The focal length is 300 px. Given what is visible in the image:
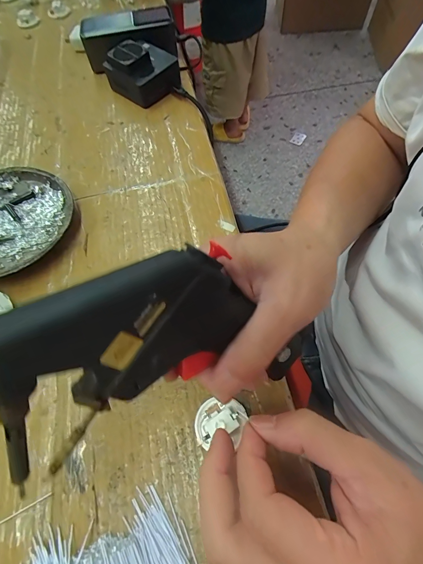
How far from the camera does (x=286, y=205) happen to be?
133.2cm

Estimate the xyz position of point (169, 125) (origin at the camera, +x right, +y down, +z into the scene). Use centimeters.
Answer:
(-5.4, -20.3, 38.5)

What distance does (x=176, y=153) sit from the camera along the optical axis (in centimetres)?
35.8

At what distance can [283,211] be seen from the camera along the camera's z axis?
131.5cm

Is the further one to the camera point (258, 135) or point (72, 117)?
point (258, 135)

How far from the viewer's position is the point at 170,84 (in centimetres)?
41.0

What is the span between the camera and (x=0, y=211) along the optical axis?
330 mm

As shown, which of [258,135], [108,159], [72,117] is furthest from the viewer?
[258,135]

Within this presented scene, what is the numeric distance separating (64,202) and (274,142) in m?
1.484

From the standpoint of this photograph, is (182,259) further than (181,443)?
No

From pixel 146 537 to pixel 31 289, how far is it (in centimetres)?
22.2

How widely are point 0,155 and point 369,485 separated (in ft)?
1.621

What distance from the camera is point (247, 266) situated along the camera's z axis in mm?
175

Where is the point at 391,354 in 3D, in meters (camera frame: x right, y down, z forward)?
(0.145, 0.058, 0.238)

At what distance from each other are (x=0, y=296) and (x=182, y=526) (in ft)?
0.774

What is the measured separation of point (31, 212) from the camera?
0.325m

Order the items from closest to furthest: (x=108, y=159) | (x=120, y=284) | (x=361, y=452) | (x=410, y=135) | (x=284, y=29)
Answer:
(x=120, y=284)
(x=361, y=452)
(x=410, y=135)
(x=108, y=159)
(x=284, y=29)

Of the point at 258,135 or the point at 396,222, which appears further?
the point at 258,135

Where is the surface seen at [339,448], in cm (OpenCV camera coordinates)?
(6.7, 8.7, 15.6)

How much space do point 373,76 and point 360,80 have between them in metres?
0.087

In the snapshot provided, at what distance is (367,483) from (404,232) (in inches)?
7.59

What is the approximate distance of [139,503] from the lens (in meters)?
0.202

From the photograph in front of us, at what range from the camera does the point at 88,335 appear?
0.423ft
